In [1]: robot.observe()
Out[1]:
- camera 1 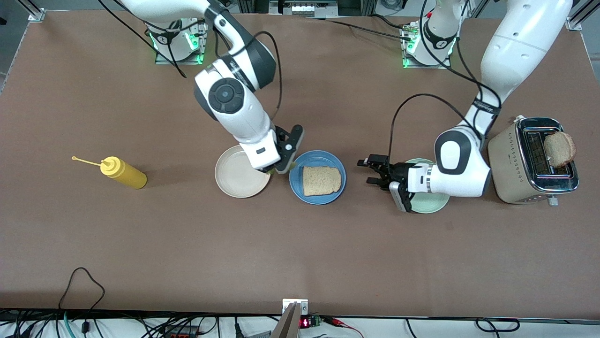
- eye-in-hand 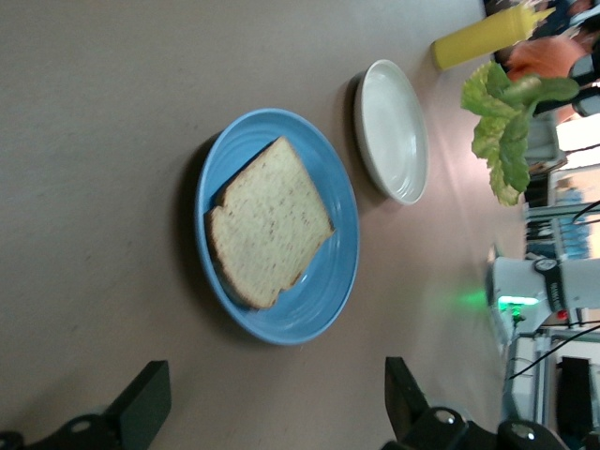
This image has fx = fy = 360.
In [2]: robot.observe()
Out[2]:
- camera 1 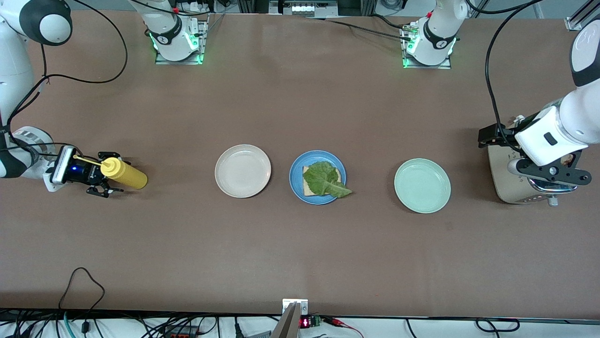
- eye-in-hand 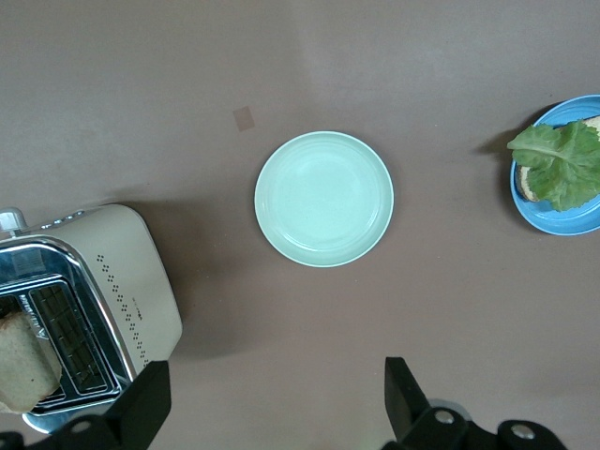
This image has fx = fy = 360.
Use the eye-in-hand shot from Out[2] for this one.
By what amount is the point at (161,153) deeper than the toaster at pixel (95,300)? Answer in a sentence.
The point at (161,153) is 5.2 inches farther back.
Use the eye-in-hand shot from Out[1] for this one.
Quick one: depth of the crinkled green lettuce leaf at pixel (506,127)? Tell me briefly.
Estimated at 17.8 inches.
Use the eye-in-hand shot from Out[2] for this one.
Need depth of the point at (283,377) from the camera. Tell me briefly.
Maybe 25.0 inches.
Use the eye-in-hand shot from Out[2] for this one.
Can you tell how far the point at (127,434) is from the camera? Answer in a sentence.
Its depth is about 4.5 inches.
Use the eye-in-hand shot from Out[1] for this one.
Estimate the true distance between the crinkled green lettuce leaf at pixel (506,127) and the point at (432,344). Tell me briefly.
Roughly 13.4 inches.
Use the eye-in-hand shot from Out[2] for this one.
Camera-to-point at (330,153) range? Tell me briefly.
Approximately 20.3 inches.
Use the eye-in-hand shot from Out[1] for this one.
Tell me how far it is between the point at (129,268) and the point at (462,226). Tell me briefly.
Just about 28.3 inches.
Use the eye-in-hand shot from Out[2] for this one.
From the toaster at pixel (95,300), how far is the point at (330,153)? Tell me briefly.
Best guess: 13.6 inches.
